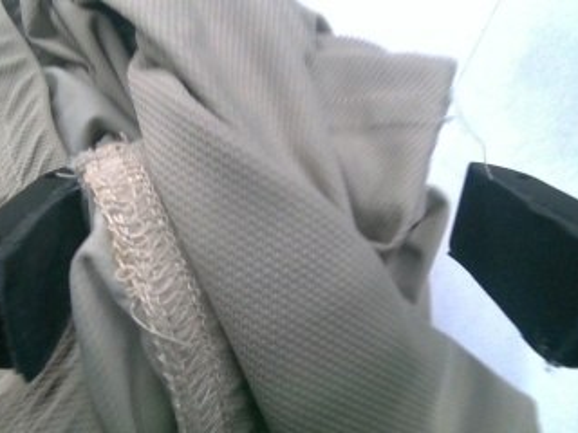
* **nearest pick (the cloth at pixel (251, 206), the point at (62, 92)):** the cloth at pixel (251, 206)
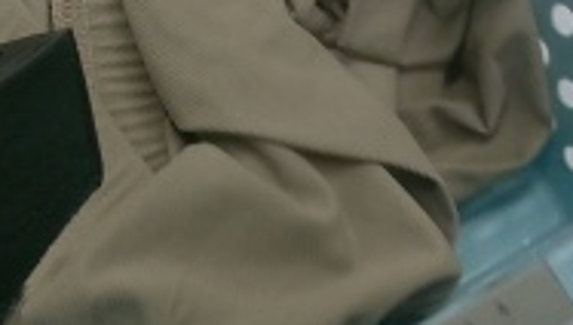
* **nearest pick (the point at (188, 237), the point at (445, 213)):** the point at (188, 237)
